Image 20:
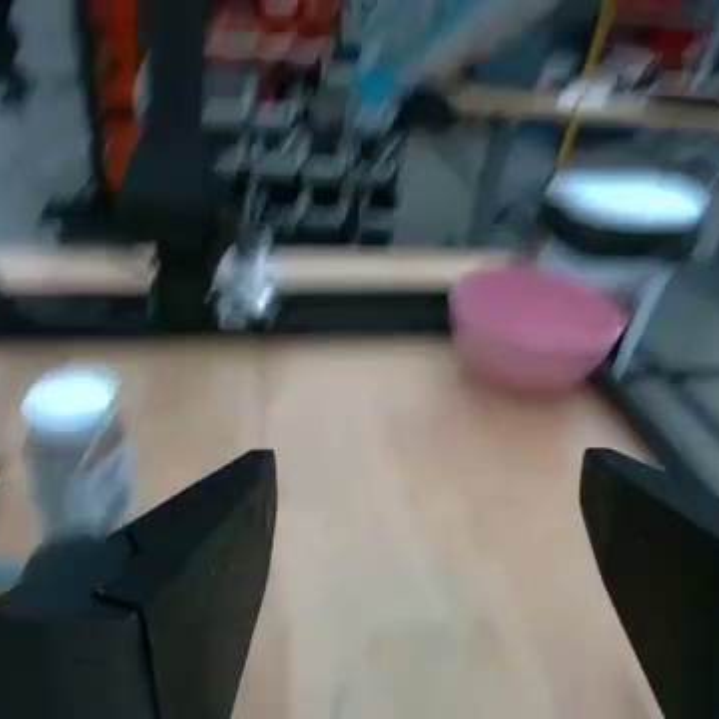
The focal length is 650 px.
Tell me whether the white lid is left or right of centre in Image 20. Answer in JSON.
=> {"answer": "left"}
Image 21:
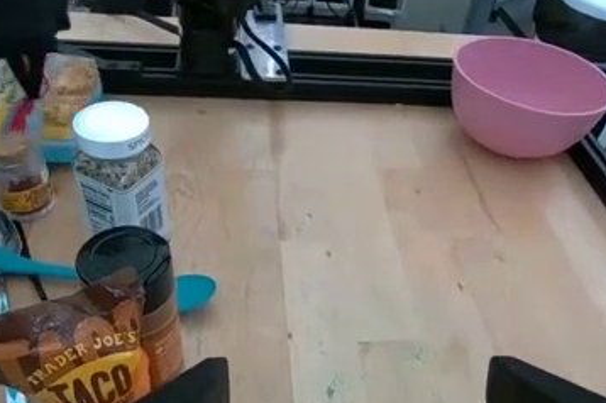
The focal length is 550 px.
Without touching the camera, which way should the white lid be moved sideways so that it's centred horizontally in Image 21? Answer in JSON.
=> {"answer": "right"}
